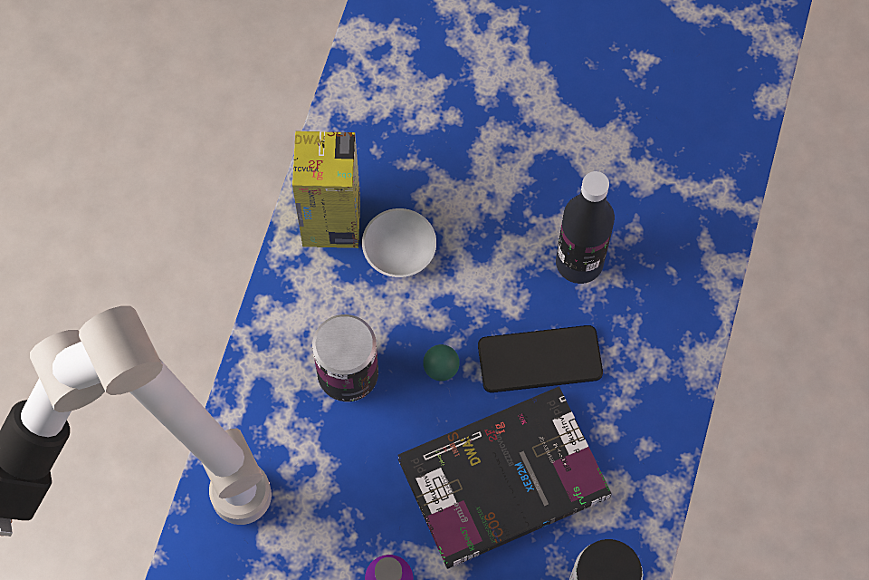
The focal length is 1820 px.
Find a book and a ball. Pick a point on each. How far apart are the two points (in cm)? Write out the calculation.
Book: pixel (503, 477), depth ≈ 213.0 cm
Ball: pixel (441, 362), depth ≈ 215.7 cm
Gap in the image plane ≈ 15.2 cm
Depth gap = 215.7 - 213.0 = 2.7 cm
Total distance = √(gap in the image plane² + depth gap²) = √(15.2² + 2.7²) = 15.4 cm
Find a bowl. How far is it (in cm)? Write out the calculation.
Location: (399, 243)
Edge pixels: (362, 242), (435, 242)
Apparent size = 435 - 362 = 73 px
Physical size ≈ 9.1 cm
Depth = focal length × physical size / apparent size = 1820 × 9.1 / 73 = 226.9 cm
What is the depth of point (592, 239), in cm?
211.1
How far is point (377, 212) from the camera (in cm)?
227.4
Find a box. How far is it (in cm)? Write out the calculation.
Location: (327, 188)
Edge pixels: (293, 189), (359, 189)
Apparent size = 359 - 293 = 66 px
Physical size ≈ 8.1 cm
Depth = focal length × physical size / apparent size = 1820 × 8.1 / 66 = 223.4 cm
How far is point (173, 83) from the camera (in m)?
3.351
